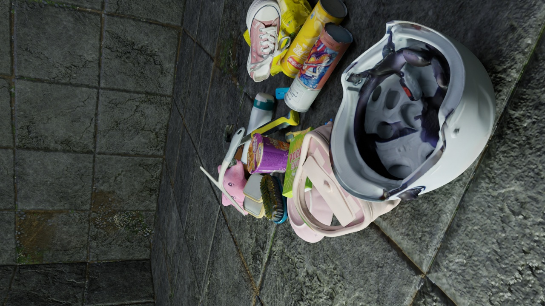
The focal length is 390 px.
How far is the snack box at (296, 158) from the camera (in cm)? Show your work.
Edges: (311, 127), (285, 196)
Real span parallel to the image plane ≈ 17.5 cm
Span in the image = √((311 - 285)² + (196 - 127)²) = 74 px
Distance from the camera = focal length · real span / span in the image = 390 · 17.5 / 74 = 92.2 cm
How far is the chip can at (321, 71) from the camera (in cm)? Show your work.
Edges: (342, 27), (291, 109)
Real span parallel to the image plane ≈ 22.2 cm
Span in the image = √((342 - 291)² + (109 - 27)²) = 97 px
Distance from the camera = focal length · real span / span in the image = 390 · 22.2 / 97 = 89.3 cm
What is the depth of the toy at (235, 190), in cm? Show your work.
Edges: (241, 162), (243, 212)
Real span parallel to the image plane ≈ 16.9 cm
Span in the image = √((243 - 241)² + (212 - 162)²) = 50 px
Distance from the camera = focal length · real span / span in the image = 390 · 16.9 / 50 = 131.8 cm
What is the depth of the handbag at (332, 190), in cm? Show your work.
Edges: (306, 133), (378, 217)
Real span parallel to the image plane ≈ 21.1 cm
Span in the image = √((378 - 306)² + (217 - 133)²) = 111 px
Distance from the camera = focal length · real span / span in the image = 390 · 21.1 / 111 = 74.1 cm
